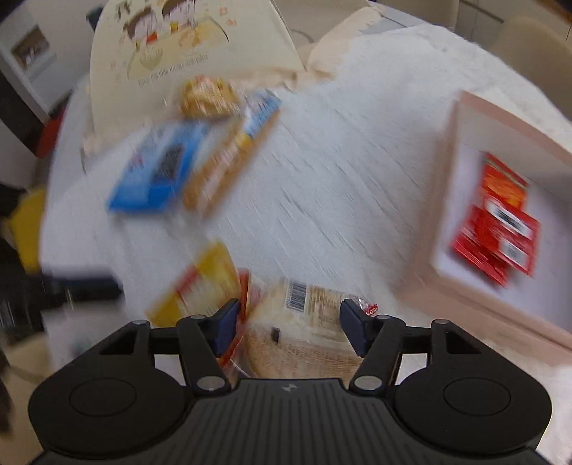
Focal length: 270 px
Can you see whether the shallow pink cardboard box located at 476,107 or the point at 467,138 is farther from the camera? the point at 467,138
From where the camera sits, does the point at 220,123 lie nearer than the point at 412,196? no
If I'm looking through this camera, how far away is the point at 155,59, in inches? 11.3 inches
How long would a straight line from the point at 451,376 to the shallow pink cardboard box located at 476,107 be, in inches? 10.5 inches
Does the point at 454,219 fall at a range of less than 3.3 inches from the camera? no
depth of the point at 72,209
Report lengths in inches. 11.0 inches
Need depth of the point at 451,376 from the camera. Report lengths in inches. 2.1 inches
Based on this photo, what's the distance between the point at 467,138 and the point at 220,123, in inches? 11.2 inches
